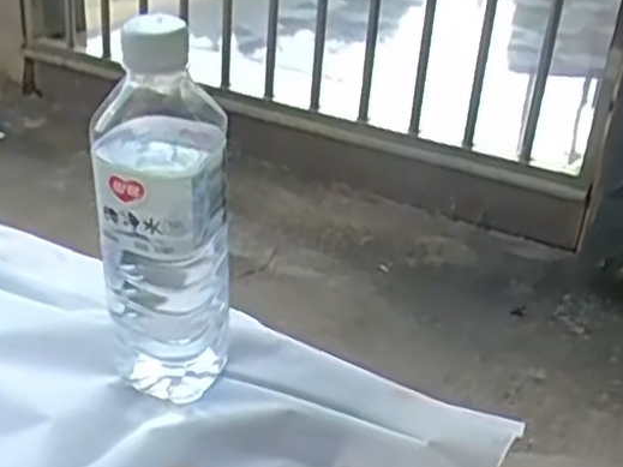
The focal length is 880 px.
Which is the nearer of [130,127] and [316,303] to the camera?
[130,127]

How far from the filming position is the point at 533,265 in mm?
1638

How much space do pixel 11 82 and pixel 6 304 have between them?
6.294ft

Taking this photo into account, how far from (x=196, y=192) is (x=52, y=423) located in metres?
0.143

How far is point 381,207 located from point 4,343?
139.7 centimetres

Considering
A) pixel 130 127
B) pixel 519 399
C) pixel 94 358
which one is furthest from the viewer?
pixel 519 399

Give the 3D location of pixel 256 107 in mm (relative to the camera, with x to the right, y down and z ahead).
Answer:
(-123, -281, 1969)

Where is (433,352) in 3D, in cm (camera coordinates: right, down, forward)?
(19.8, 19.3, 143.5)

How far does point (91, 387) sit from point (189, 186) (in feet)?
0.469

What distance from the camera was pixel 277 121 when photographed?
195.7 cm

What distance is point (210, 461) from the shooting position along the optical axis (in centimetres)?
45.0

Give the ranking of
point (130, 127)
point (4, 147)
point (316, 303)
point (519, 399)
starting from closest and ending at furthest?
point (130, 127), point (519, 399), point (316, 303), point (4, 147)

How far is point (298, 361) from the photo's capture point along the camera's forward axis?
1.726 feet

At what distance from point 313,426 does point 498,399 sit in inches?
37.58

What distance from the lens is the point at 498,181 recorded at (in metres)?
1.710

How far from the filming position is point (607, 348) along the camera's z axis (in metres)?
1.443

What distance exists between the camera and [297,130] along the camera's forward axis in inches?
76.24

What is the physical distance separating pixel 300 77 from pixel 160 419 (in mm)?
1926

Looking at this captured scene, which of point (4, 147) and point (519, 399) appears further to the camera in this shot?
point (4, 147)

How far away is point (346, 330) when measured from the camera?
1.480 metres

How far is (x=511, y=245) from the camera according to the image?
170.9 cm

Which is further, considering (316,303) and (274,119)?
(274,119)

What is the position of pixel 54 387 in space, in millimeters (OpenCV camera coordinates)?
(-142, 85, 483)
